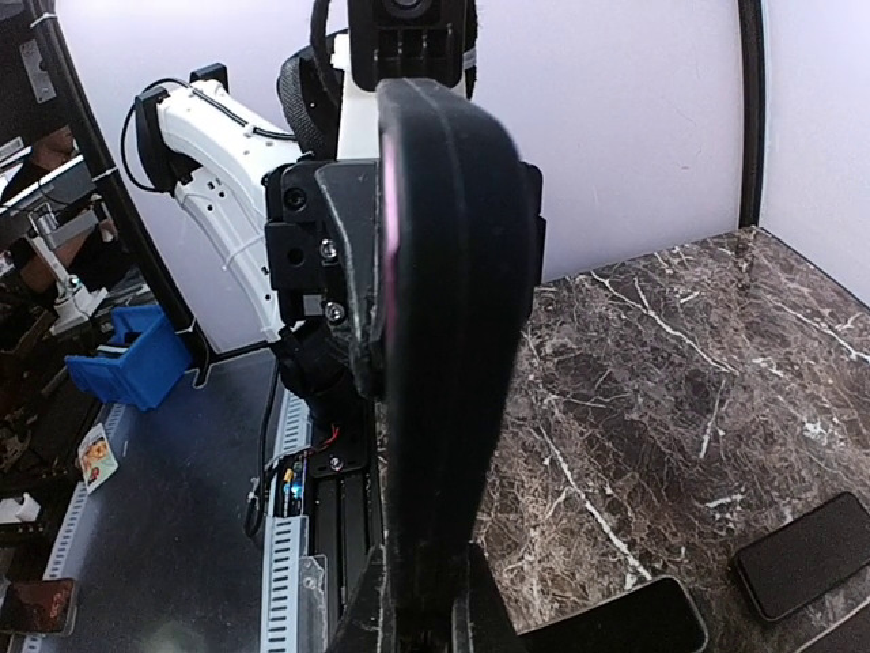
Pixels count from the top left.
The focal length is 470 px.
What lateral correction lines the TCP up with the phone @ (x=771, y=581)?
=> right: 28.1 centimetres
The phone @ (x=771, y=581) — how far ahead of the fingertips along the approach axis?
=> 8.9 centimetres
